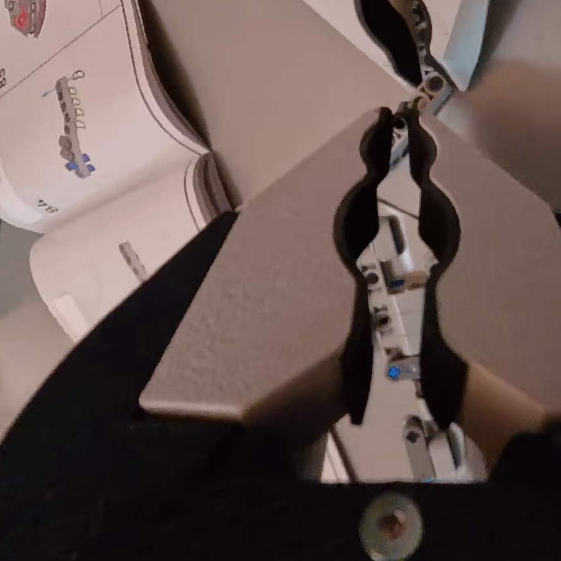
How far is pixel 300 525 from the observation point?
5.7 centimetres

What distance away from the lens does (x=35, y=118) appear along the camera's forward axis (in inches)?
10.08

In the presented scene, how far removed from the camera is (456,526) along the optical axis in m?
0.054

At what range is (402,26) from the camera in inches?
5.42

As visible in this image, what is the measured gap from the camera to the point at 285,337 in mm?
78

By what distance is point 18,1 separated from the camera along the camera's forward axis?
0.845ft

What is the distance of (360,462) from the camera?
0.239 meters

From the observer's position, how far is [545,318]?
0.237ft

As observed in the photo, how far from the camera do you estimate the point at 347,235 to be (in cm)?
9.7
